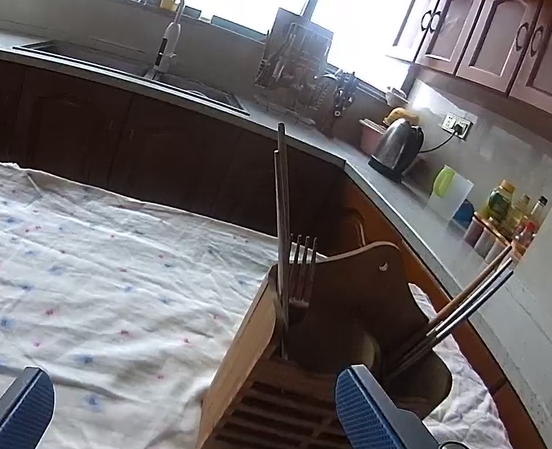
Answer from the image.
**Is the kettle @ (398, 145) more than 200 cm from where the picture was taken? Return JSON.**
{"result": false}

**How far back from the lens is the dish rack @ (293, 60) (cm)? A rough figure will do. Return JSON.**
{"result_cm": 153}

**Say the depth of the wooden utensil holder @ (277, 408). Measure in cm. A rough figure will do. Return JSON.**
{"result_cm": 24}

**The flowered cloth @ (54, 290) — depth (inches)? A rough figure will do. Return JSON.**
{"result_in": 13}

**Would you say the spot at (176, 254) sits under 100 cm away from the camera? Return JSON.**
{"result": true}

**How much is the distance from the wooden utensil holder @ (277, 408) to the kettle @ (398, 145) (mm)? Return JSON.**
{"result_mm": 1339}

